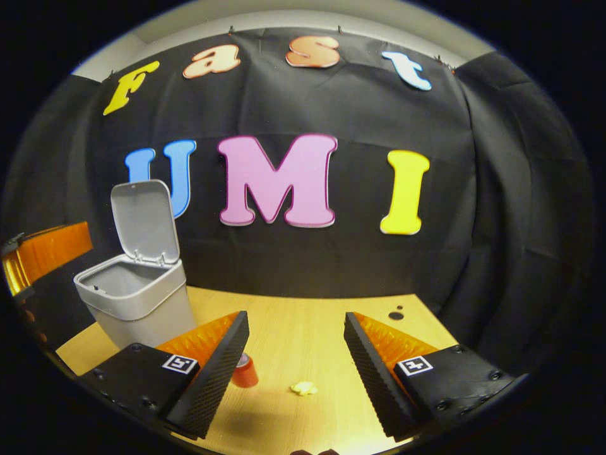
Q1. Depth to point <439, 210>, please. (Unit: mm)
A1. 657 mm

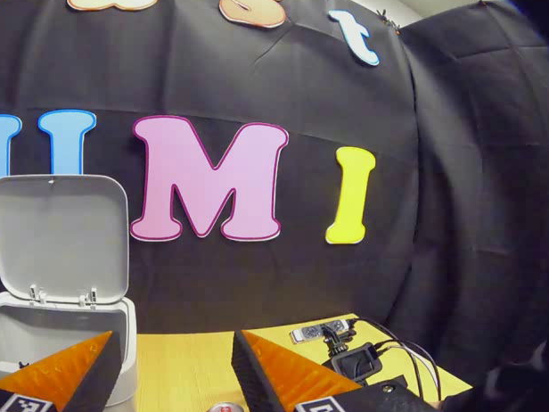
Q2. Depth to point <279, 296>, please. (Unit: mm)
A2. 769 mm

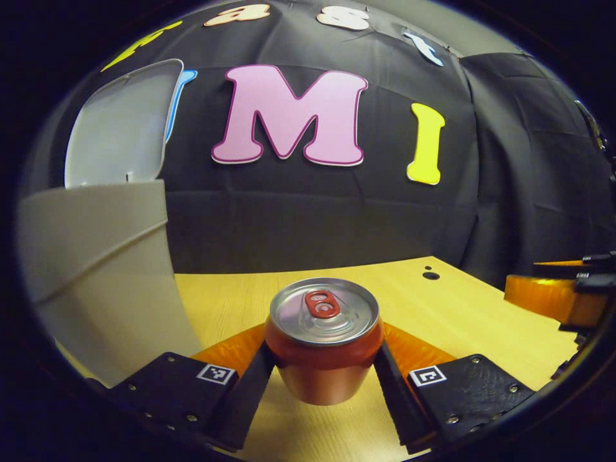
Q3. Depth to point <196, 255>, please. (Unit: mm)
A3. 485 mm

